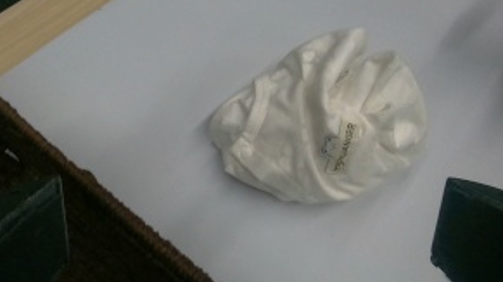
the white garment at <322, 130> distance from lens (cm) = 25.2
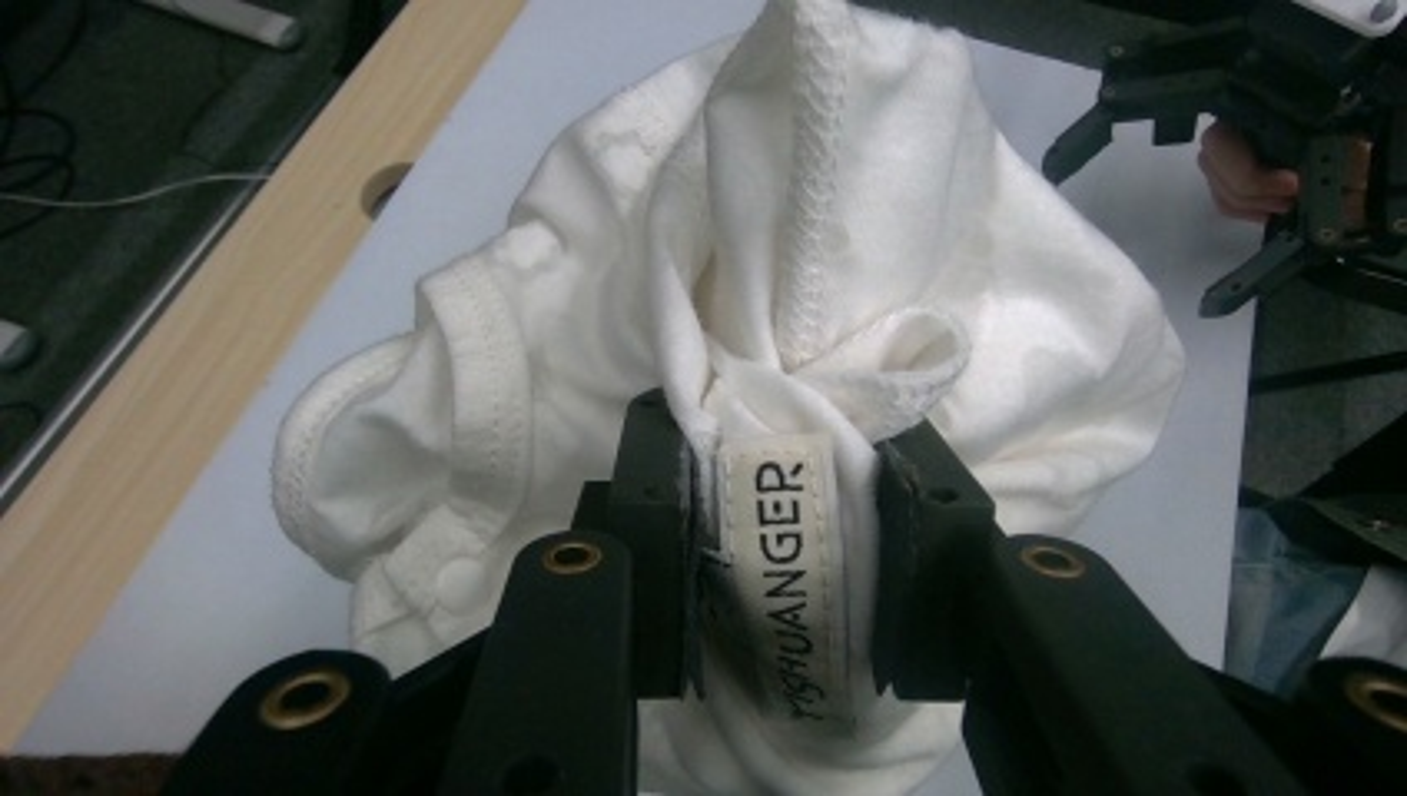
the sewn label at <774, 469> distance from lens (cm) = 8.3
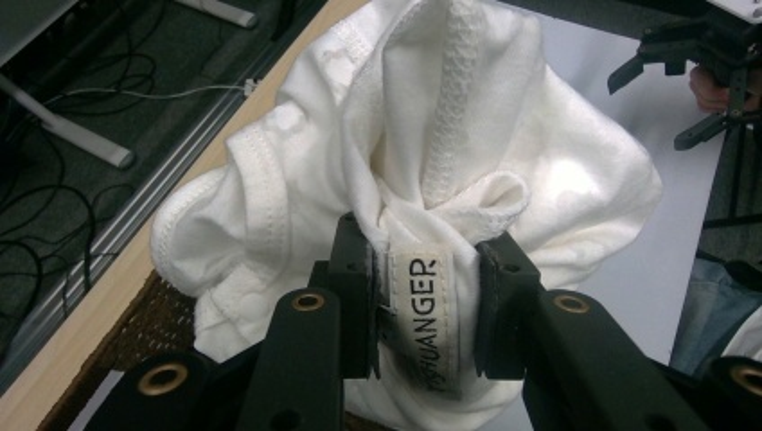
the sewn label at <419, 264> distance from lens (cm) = 8.5
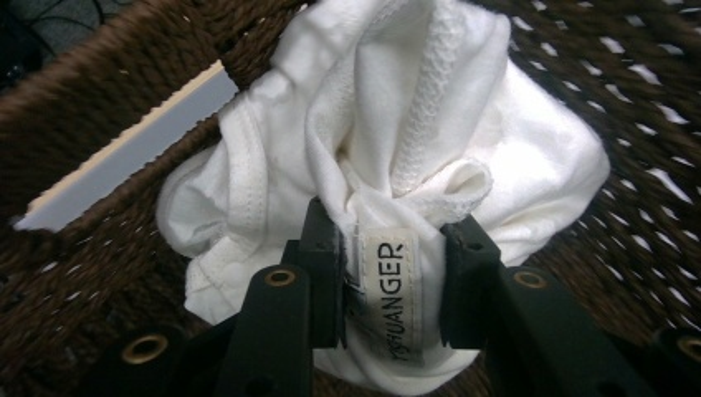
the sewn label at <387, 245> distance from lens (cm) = 8.5
